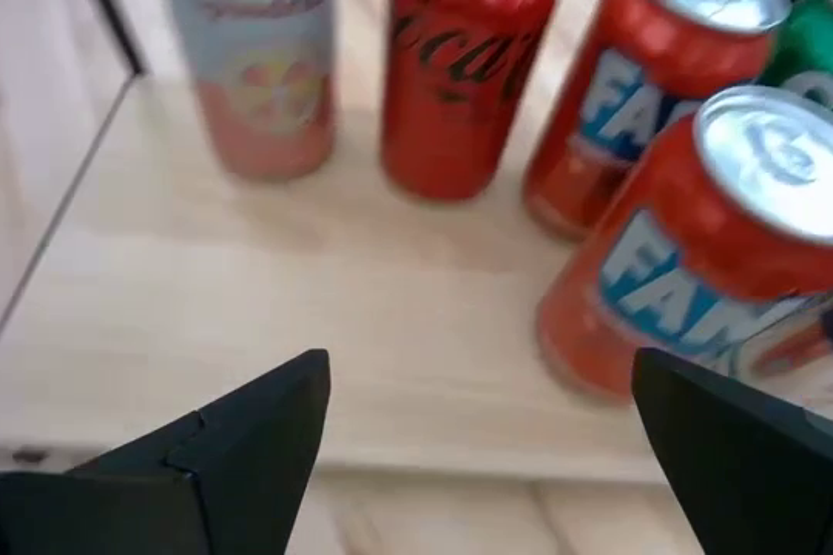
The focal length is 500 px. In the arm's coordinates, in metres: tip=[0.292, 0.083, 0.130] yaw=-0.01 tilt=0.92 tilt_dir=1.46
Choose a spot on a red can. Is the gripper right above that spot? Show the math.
Red can: at (463, 40)
Going straight down, the gripper lands at: (432, 465)
Offset right in the image ~ -0.003 m
Offset up in the image ~ 0.124 m
Image right, in the arm's axes = (cos(yaw), sin(yaw)) = (cos(-0.01), sin(-0.01)) = (1.000, -0.010)
Image up, in the arm's axes = (-sin(yaw), cos(yaw)) = (0.010, 1.000)
Move = offset right * image right + offset up * image up = -0.003 * (1.000, -0.010) + 0.124 * (0.010, 1.000) = (-0.002, 0.124) m
Goal = tip + move = (0.292, 0.083) + (-0.002, 0.124) = (0.290, 0.207) m
Length of the move = sqrt((-0.002)**2 + 0.124**2) = 0.124 m
Lined up (within 0.02 m)? 0.124 >= 0.02, so no
